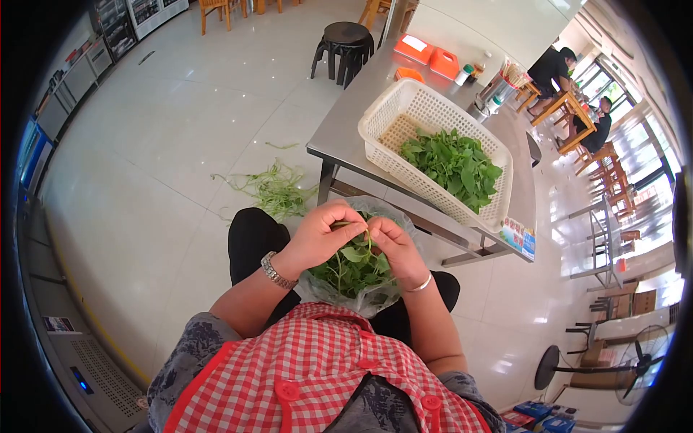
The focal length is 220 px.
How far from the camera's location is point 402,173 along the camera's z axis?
0.47 m

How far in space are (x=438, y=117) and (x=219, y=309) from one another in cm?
68.4

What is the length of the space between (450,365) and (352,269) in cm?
35.3

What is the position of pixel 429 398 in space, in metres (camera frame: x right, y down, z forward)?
(0.088, 0.201, 0.184)

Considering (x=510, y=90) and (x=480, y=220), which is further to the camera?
(x=510, y=90)

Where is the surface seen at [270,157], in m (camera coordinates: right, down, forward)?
(-0.415, -0.335, 1.044)

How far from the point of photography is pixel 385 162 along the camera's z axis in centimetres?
46.9

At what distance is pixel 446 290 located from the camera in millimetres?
552

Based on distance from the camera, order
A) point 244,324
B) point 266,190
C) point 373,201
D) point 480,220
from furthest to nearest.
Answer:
point 266,190 → point 373,201 → point 480,220 → point 244,324

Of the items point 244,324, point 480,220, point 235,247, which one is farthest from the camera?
point 235,247

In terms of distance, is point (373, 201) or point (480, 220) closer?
point (480, 220)

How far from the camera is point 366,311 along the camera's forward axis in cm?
59.8

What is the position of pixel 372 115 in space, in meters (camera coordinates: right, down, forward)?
(0.044, -0.228, 0.432)

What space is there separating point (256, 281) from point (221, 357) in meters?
0.16

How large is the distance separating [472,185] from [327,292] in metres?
0.44

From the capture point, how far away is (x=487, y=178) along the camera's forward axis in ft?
1.66

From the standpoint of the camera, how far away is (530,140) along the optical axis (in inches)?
41.92

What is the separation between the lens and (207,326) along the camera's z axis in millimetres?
218

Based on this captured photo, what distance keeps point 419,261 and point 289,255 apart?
0.20 metres

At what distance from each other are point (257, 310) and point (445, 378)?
0.988 ft

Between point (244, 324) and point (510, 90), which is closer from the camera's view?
point (244, 324)

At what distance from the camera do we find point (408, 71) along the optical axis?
64.0 cm

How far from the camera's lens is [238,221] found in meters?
0.49
